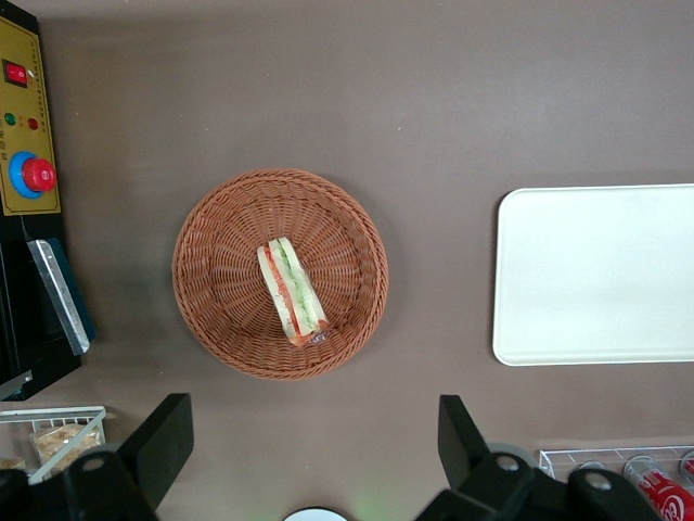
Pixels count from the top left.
lens-to-cream tray distance (cm):
61
the red button near <28, 175> z-depth (cm):
53
depth at the spot at <668, 131> (cm):
57
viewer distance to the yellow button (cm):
yellow button not visible
spatial distance the spot at <460, 467> to the sandwich near <292, 292> (cm):
43
lens-to-round reddish-brown basket distance (cm):
62
